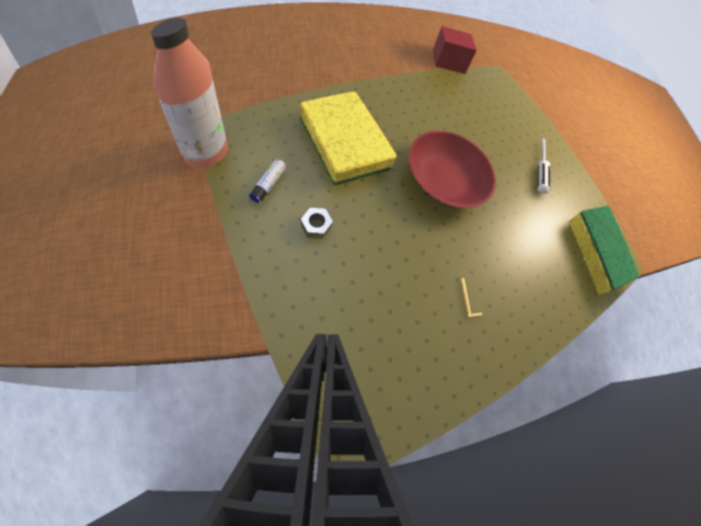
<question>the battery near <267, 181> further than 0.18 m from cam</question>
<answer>Yes.</answer>
